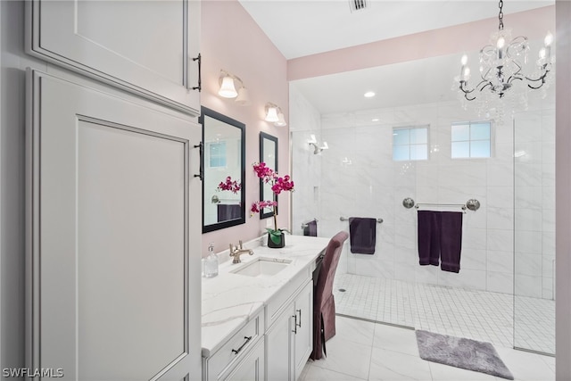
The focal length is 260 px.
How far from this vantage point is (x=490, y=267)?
3.23 m

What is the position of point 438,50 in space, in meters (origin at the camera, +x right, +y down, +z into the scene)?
(1.35, -1.23, 2.33)

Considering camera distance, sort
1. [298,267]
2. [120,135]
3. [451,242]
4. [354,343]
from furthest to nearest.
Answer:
[451,242] → [354,343] → [298,267] → [120,135]

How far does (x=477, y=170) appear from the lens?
10.7ft

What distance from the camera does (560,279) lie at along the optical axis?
0.78 meters

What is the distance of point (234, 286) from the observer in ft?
4.26

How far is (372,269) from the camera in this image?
345 centimetres

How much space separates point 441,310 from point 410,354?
98 cm

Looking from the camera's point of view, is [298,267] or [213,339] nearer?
[213,339]

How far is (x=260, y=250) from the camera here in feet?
6.89

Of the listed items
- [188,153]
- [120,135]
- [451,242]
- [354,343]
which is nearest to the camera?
[120,135]

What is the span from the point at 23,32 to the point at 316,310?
2043 mm

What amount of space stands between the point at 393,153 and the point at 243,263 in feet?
8.01

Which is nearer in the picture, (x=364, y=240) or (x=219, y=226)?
(x=219, y=226)

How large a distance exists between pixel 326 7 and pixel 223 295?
218 cm

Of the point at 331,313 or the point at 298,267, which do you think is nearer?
the point at 298,267

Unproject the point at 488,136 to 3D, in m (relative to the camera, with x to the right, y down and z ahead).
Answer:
(2.51, -0.67, 3.27)

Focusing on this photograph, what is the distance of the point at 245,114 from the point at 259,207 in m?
0.74

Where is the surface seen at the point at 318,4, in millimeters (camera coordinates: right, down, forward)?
(250, -1434, 2033)

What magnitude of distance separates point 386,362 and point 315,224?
5.36 feet

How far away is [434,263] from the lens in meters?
3.23

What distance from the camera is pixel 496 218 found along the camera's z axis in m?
3.22

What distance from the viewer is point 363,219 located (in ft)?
11.0
